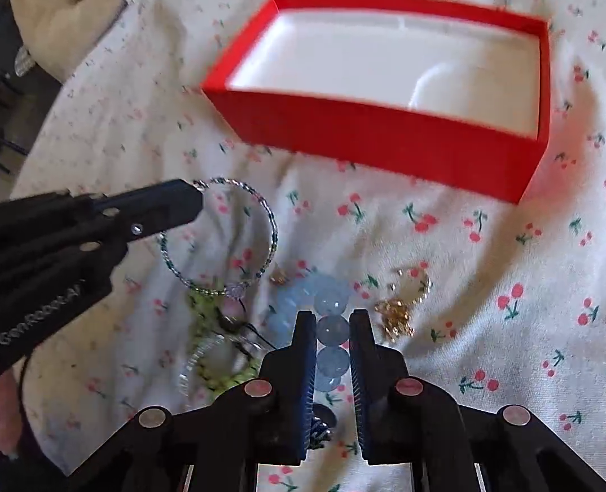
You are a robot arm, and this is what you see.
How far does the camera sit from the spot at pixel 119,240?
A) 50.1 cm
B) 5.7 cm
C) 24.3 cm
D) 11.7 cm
D) 11.7 cm
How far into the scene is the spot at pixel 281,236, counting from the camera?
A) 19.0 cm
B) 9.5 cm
A) 19.0 cm
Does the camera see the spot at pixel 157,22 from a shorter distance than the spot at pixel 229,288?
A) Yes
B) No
B) No
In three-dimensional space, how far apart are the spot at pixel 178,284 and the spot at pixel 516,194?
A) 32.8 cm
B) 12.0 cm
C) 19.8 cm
C) 19.8 cm
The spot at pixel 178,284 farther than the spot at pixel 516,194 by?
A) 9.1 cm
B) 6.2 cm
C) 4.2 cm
B) 6.2 cm
